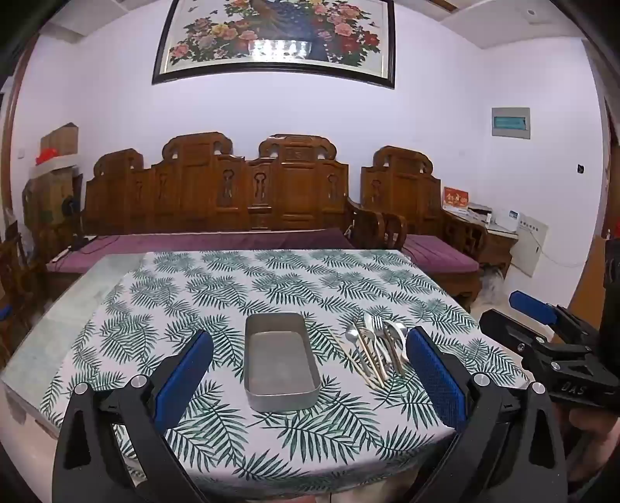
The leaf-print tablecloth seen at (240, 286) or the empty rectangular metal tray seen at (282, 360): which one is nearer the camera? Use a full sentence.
In the depth comparison of the leaf-print tablecloth seen at (240, 286) and the empty rectangular metal tray seen at (282, 360), the closer one is the empty rectangular metal tray.
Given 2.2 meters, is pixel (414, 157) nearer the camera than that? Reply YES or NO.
YES
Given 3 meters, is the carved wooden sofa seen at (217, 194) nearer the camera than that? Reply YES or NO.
YES
